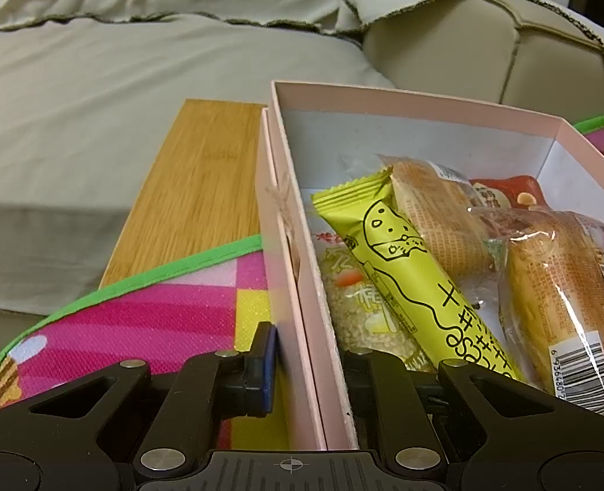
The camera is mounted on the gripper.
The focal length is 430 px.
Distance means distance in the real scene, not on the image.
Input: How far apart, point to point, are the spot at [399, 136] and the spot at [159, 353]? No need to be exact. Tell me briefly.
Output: Close to 17 cm.
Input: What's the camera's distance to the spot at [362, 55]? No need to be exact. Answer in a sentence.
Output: It's roughly 74 cm from the lens.
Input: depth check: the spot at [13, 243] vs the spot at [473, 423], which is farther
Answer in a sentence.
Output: It's the spot at [13, 243].
